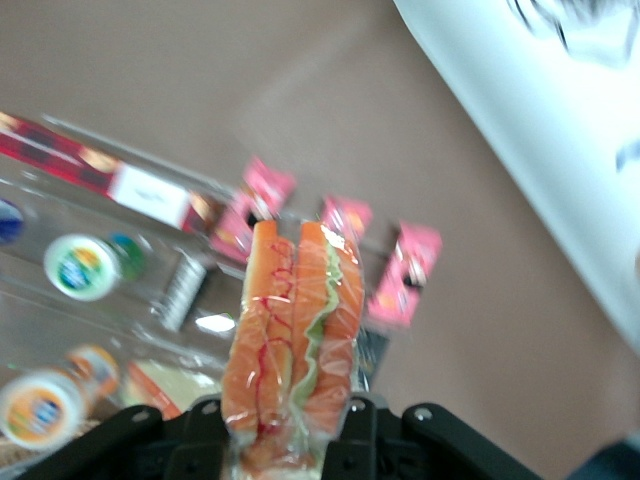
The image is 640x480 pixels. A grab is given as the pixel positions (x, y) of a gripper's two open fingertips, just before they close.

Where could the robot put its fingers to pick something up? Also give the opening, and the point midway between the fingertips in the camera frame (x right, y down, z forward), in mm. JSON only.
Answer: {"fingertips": [[81, 225], [111, 301]], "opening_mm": 79, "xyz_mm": [-224, 23, 377]}

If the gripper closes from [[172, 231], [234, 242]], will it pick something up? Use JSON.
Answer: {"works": false, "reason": "misses"}

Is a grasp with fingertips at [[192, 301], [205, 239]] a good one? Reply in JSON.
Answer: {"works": false, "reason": "finger_hits_object"}

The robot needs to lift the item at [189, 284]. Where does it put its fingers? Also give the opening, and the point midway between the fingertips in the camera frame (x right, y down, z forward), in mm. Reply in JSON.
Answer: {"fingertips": [[168, 276], [214, 298]], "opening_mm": 54, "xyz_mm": [-143, 51, 414]}

